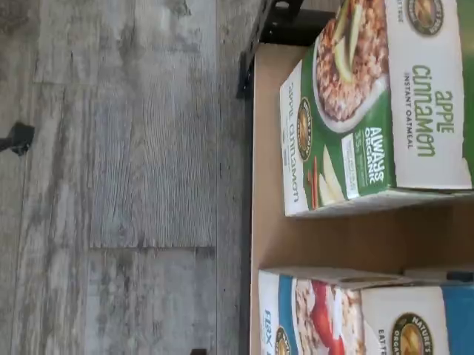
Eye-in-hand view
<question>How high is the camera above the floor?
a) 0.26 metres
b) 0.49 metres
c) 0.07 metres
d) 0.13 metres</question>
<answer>b</answer>
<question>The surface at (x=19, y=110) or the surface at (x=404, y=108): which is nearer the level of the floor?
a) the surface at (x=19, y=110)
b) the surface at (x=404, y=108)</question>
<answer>a</answer>
